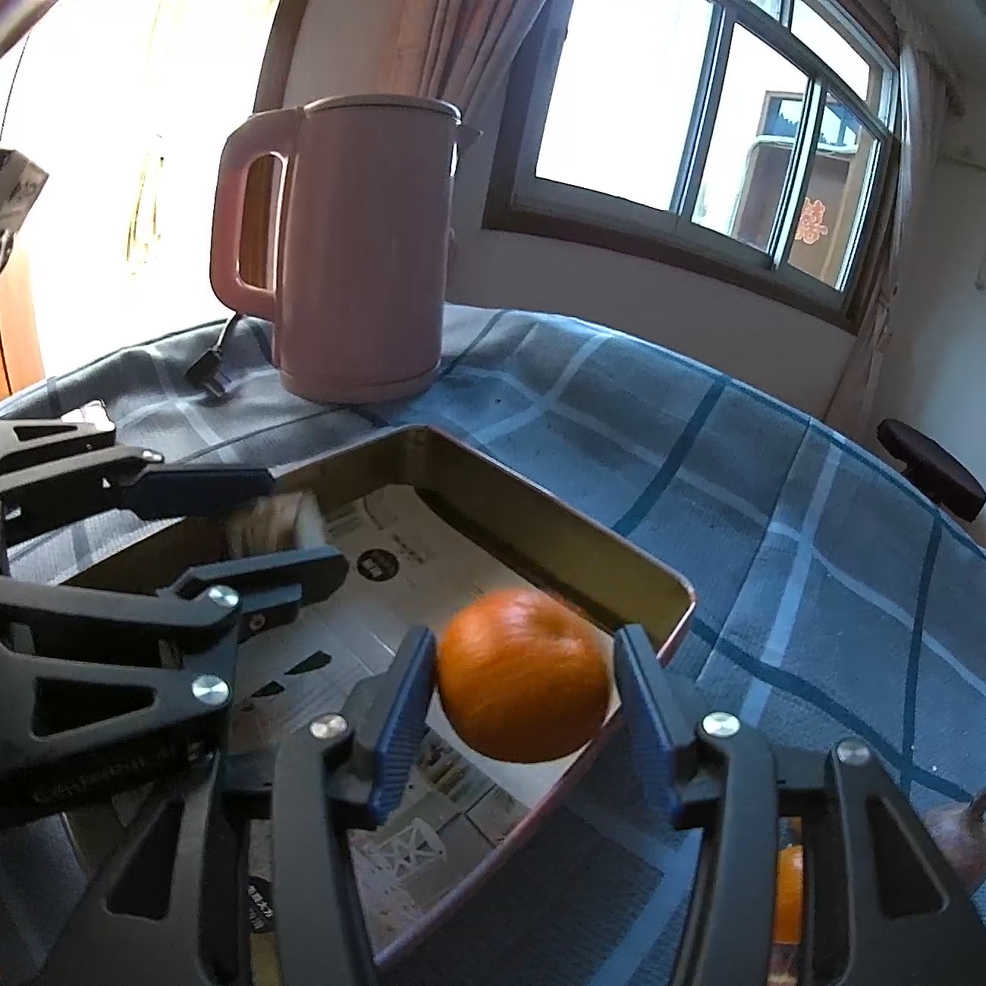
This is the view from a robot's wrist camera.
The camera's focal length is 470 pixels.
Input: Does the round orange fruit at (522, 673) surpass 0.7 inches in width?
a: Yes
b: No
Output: a: Yes
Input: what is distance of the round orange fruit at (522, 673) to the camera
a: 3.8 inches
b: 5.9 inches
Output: a: 3.8 inches
